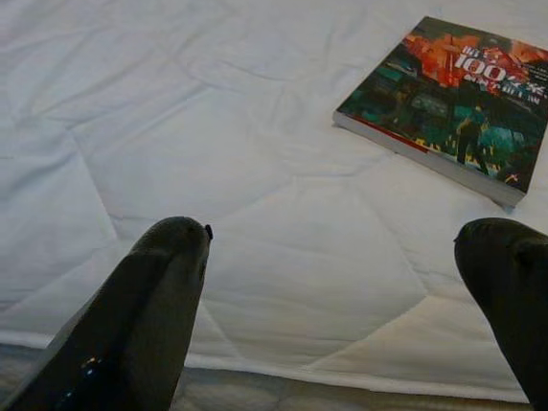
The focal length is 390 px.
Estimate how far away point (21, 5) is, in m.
0.336
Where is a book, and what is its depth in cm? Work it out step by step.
Location: (460, 97)
Opposite edges: (383, 59), (543, 137)
Size in the image = sqrt((543 - 383)**2 + (137 - 59)**2) = 178 px
Real size ~ 14.1 cm
Distance = focal length * real size / size in the image = 390 * 14.1 / 178 = 30.9 cm
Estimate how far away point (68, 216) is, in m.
0.234
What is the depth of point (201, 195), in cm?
24.7
